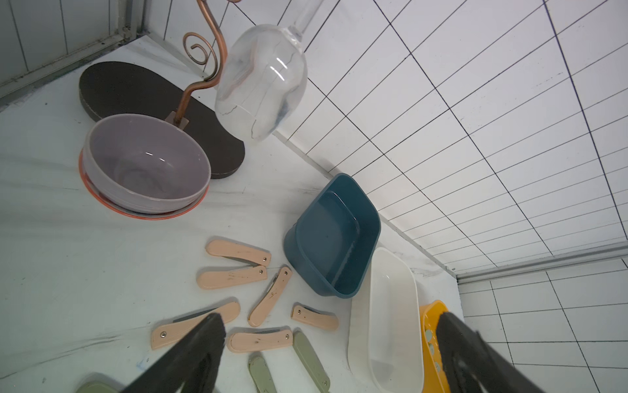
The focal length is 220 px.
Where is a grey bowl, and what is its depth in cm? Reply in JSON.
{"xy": [145, 162], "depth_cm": 27.4}
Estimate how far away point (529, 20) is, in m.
0.331
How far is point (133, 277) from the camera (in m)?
0.255
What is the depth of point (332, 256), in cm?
47.4
